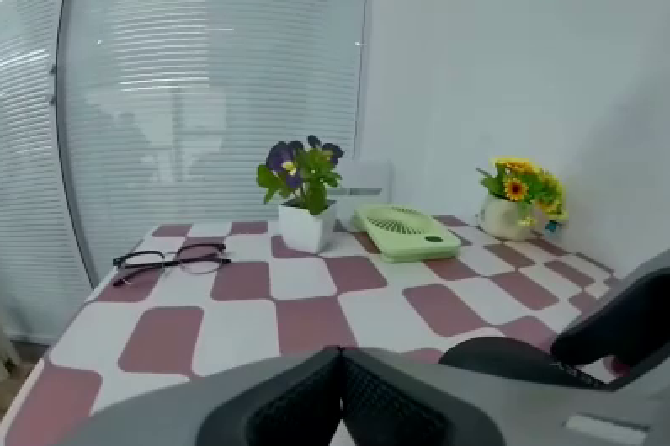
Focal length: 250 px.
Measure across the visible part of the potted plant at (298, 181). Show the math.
Real span ≈ 13.8 cm
Opposite edges: (293, 247), (301, 143)
Span in pixels = √((301 − 293)² + (247 − 143)²) = 104 px
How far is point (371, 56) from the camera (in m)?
0.759
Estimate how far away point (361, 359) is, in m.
0.092
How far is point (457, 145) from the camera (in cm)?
73.7
